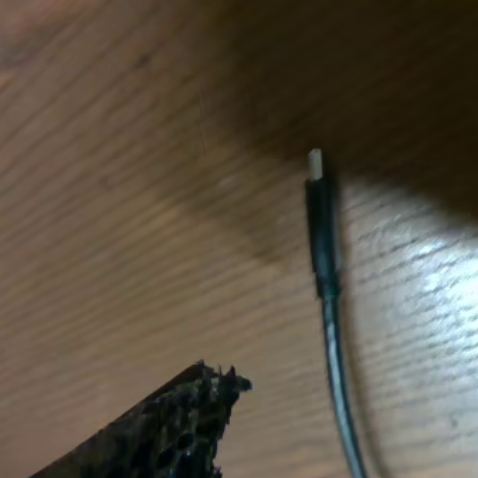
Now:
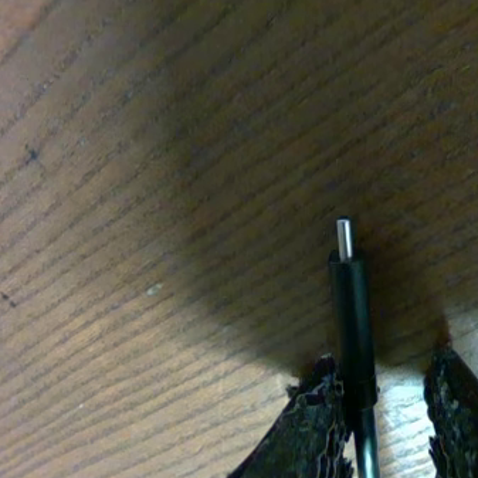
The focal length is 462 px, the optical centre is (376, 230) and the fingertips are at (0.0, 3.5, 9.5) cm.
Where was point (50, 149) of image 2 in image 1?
[158, 57]
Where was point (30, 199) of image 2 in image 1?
[134, 98]
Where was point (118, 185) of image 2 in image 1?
[208, 91]
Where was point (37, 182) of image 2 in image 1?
[142, 84]
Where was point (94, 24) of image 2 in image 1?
out of view
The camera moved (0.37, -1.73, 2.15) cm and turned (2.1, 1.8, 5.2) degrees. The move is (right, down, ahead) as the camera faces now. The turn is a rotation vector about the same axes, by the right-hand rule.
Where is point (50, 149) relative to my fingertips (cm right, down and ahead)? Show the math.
Match in image 1: (158, 57)
Lens distortion: small
Without the rotation = (158, 57) rotated by (-2.1, -1.8, -5.2) degrees = (129, 95)
Disparity in x = 129 - 50 = 79 px
Pixels from centre = 129 - 376 = -247 px
Depth = (focal length * move right - pixels from centre * move ahead) / disparity = (462 * 0.37 - (-247) * 2.15) / 79 = (170.94 - (-531.05)) / 79 = 701.99 / 79 = 8.9 cm
Right of the camera = (x - centre x) * depth / focal length = (50 - 376) * 8.9 / 462 = -6.3 cm
Down from the camera = (y - centre y) * depth / focal length = (149 - 230) * 8.9 / 462 = -1.6 cm
From the fingertips = (right, down, depth) - fingertips = (-6.3, -1.6, 8.9) - (0.0, 3.5, 9.5) = (-6.3, -5.1, -0.6) cm
If I closed now, would that point be between the fingertips? no
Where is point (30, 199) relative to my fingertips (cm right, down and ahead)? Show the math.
Match in image 1: (134, 98)
Lens distortion: small
Without the rotation = (134, 98) rotated by (-2.1, -1.8, -5.2) degrees = (107, 137)
Disparity in x = 107 - 30 = 77 px
Pixels from centre = 107 - 376 = -269 px
Depth = (focal length * move right - pixels from centre * move ahead) / disparity = (462 * 0.37 - (-269) * 2.15) / 77 = (170.94 - (-578.35)) / 77 = 749.29 / 77 = 9.7 cm
Right of the camera = (x - centre x) * depth / focal length = (30 - 376) * 9.7 / 462 = -7.3 cm
Down from the camera = (y - centre y) * depth / focal length = (199 - 230) * 9.7 / 462 = -0.7 cm
From the fingertips = (right, down, depth) - fingertips = (-7.3, -0.7, 9.7) - (0.0, 3.5, 9.5) = (-7.3, -4.2, 0.2) cm
If I closed now, would that point be between the fingertips? no
